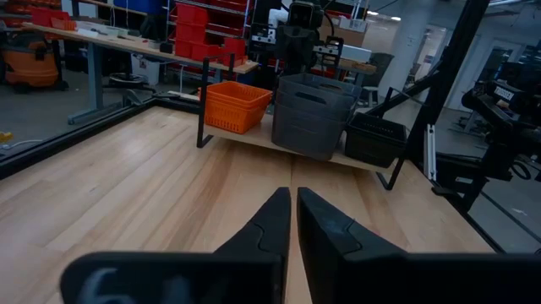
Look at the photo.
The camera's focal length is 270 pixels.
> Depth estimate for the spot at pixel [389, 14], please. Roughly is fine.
Around 434 centimeters.
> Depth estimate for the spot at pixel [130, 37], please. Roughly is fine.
Around 278 centimeters.
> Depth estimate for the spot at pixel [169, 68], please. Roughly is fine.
Around 428 centimeters.
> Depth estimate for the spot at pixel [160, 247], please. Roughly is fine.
Around 31 centimeters.
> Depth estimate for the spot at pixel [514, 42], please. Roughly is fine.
Around 440 centimeters.
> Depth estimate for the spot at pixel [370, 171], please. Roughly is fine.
Around 63 centimeters.
